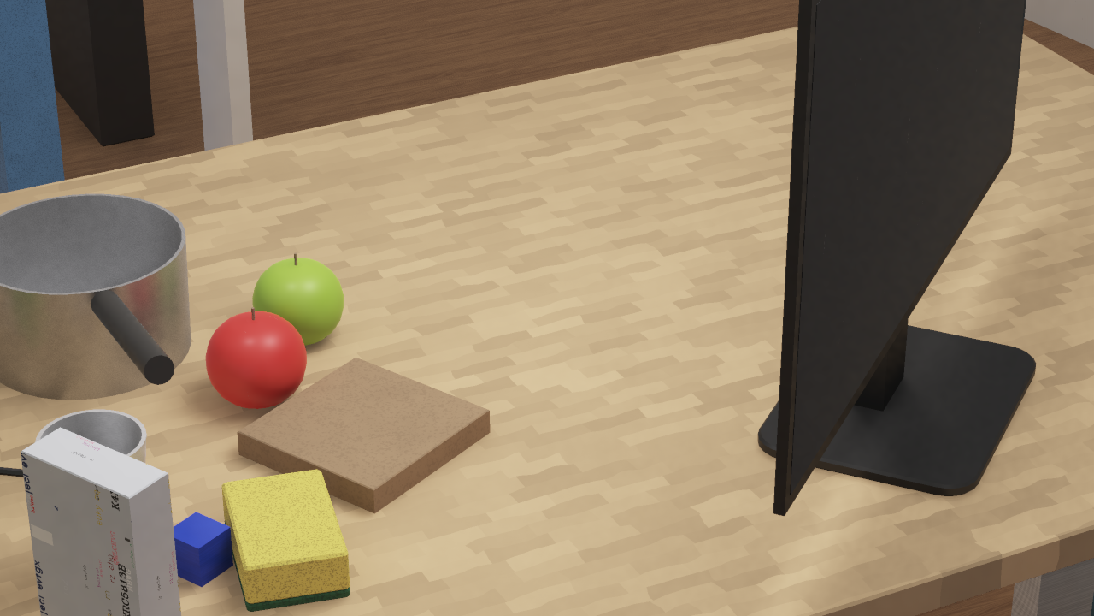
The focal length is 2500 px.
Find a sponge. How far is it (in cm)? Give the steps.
Location: (285, 540)
Edges: (232, 548), (340, 531)
Size in the image = √((340 − 232)² + (548 − 531)²) = 109 px
True size ≈ 7.5 cm
Distance from the camera = focal length × true size / size in the image = 2500 × 7.5 / 109 = 172.0 cm
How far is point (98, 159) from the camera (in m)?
4.484
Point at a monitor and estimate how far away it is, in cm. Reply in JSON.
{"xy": [882, 238], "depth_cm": 175.5}
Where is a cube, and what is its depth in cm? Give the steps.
Location: (202, 548)
Edges: (200, 514), (206, 584)
Size in the image = √((206 − 200)² + (584 − 514)²) = 70 px
True size ≈ 4.9 cm
Distance from the camera = focal length × true size / size in the image = 2500 × 4.9 / 70 = 175.0 cm
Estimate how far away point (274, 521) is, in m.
1.735
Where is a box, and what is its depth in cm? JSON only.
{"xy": [365, 433], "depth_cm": 186.3}
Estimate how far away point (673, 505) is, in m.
1.818
